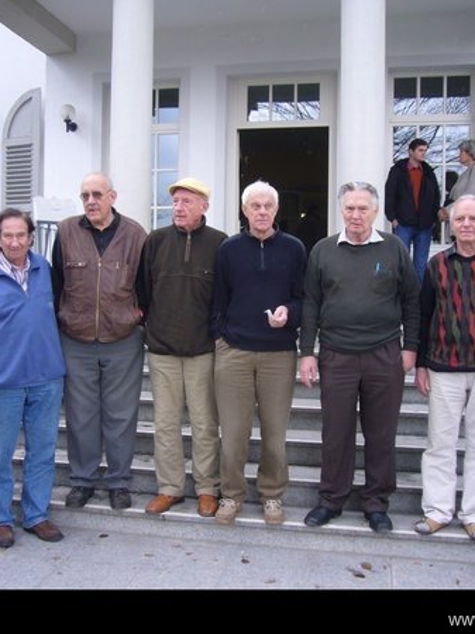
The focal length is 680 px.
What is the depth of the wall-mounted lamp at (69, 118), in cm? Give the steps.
Edges: (67, 104), (72, 132)
True size ~ 31.6 cm
Size in the image = sqrt((72 - 67)**2 + (132 - 104)**2) = 28 px
Depth = focal length * true size / size in the image = 680 * 31.6 / 28 = 767.4 cm
